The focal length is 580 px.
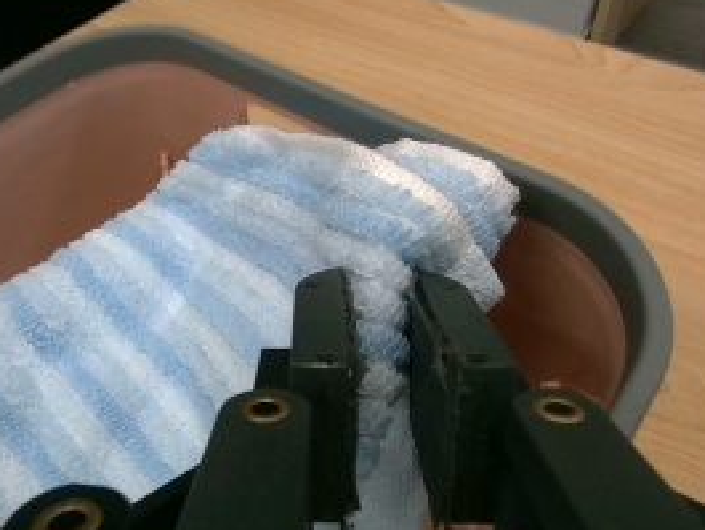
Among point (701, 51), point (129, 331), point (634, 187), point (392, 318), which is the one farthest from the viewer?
point (701, 51)

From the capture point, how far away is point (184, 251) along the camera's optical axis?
148 millimetres

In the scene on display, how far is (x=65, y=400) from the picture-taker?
116 millimetres

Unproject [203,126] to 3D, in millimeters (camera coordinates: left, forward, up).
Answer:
(52, 200, 48)

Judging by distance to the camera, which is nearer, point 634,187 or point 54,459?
point 54,459

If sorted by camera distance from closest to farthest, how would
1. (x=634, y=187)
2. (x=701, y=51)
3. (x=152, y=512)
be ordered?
(x=152, y=512), (x=634, y=187), (x=701, y=51)

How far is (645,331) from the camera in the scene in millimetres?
104

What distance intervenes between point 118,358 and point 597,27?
136.0 centimetres

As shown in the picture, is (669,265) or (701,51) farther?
(701,51)

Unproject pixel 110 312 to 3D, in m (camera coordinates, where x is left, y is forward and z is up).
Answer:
(0.058, 0.134, -0.011)

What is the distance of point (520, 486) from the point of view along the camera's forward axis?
6.7 cm

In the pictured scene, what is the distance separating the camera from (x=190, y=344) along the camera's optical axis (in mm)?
124

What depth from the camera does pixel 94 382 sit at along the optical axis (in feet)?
0.394

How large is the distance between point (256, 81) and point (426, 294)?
4.20 inches

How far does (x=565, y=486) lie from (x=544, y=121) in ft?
0.841

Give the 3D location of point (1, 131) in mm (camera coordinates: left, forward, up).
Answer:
(109, 175, 41)

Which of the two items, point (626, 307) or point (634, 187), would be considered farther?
point (634, 187)

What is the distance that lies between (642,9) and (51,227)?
161.4cm

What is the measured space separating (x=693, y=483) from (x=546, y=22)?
1.308 m

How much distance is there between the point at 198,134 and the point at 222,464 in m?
0.165

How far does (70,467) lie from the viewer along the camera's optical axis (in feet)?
0.347

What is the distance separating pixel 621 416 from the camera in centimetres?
8.8

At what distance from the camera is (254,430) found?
2.54 inches
